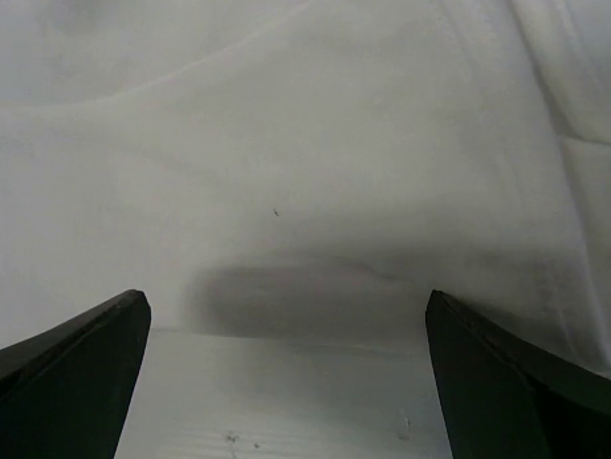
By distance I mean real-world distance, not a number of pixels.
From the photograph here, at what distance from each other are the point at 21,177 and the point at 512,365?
185mm

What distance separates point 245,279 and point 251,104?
0.194ft

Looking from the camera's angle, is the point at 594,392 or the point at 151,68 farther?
the point at 151,68

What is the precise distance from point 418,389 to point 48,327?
6.42 inches

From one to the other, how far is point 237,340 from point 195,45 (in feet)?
0.333

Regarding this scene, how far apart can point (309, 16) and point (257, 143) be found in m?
0.039

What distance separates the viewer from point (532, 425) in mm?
80

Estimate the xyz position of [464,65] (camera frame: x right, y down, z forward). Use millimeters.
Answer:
(38, -40, 126)

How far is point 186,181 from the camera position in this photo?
0.560 ft

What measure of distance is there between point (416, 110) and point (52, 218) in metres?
0.144

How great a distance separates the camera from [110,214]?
188mm

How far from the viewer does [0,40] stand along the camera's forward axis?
0.574 feet

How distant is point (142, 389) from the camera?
22.2 cm

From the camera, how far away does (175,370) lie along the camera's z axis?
209mm

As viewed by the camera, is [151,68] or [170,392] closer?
[151,68]

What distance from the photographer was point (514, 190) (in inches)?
5.23

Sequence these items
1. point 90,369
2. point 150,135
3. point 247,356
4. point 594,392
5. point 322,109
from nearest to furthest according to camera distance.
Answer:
point 594,392 → point 90,369 → point 322,109 → point 150,135 → point 247,356

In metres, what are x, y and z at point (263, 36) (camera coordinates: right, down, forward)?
(-0.012, -0.052, 0.142)

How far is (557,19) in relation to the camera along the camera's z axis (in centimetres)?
11.5

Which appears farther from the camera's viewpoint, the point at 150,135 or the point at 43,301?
the point at 43,301

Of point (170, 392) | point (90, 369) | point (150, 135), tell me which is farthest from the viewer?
point (170, 392)

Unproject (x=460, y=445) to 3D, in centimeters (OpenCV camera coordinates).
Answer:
(3.6, 5.0, 11.7)

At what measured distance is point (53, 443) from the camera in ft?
0.306
